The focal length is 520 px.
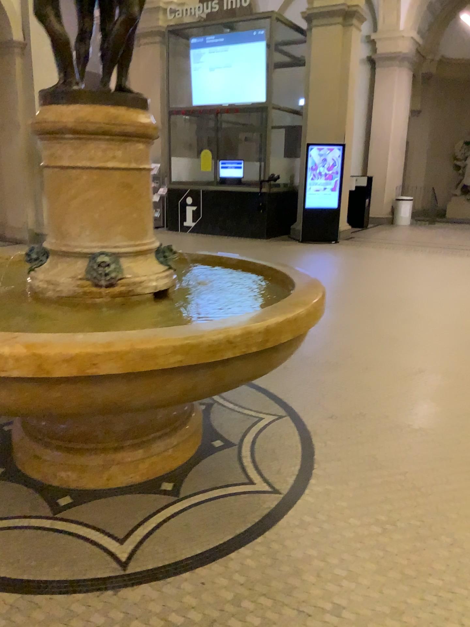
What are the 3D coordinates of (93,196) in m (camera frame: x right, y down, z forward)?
(-0.56, -0.44, 2.06)

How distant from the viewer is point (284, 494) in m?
2.07

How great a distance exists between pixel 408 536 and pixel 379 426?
85 centimetres

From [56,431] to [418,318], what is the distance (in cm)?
339

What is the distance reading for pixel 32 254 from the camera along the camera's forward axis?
110 inches

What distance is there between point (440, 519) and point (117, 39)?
87.9 inches

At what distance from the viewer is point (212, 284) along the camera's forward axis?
2.44m

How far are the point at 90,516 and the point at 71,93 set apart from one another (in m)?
1.61

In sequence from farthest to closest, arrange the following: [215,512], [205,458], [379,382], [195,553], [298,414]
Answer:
[379,382], [298,414], [205,458], [215,512], [195,553]

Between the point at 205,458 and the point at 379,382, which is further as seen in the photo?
the point at 379,382

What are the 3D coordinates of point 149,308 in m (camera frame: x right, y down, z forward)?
(-0.35, 0.01, 2.16)

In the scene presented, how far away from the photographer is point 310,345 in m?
3.85

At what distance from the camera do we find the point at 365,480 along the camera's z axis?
2.19 meters

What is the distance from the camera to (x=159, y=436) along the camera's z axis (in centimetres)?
224

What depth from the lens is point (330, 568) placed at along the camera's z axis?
170 cm

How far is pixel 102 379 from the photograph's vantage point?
1476 mm

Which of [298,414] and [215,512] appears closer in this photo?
[215,512]

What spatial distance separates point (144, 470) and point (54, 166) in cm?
128

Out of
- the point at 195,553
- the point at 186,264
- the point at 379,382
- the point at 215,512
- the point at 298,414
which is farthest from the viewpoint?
the point at 379,382

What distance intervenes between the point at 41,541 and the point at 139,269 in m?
1.05

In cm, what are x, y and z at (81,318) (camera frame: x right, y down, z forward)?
(-60, 5, 204)

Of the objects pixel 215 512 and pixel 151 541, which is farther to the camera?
pixel 215 512

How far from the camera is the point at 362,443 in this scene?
2.49 meters
